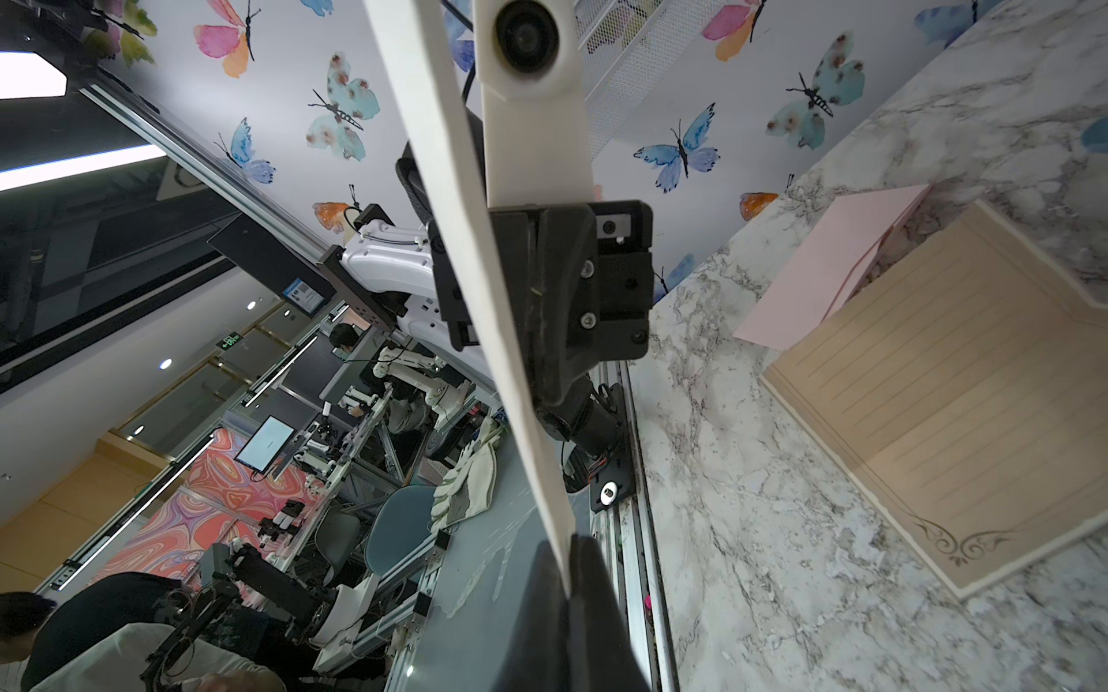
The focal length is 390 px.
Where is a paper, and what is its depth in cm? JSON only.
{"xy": [828, 265], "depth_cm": 45.4}
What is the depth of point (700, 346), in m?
0.552
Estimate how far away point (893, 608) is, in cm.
24.8
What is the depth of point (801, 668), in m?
0.265
